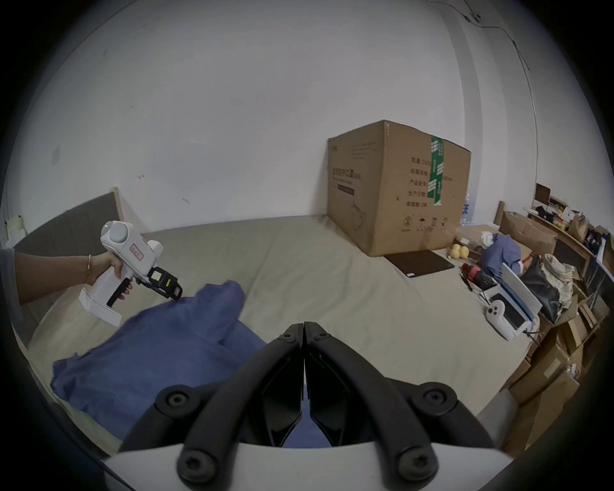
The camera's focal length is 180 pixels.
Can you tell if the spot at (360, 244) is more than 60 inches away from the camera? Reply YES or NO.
NO
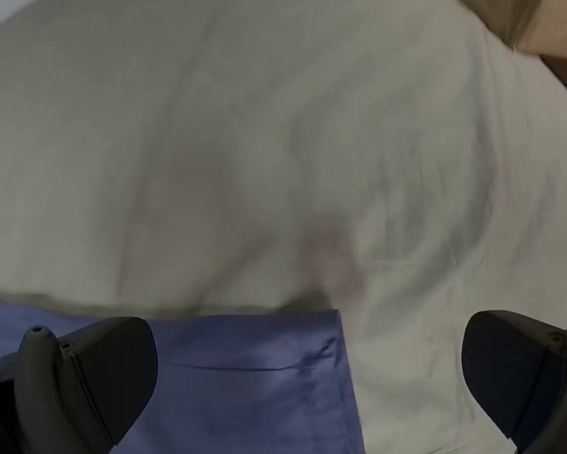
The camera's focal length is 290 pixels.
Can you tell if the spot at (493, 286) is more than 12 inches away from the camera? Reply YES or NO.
NO
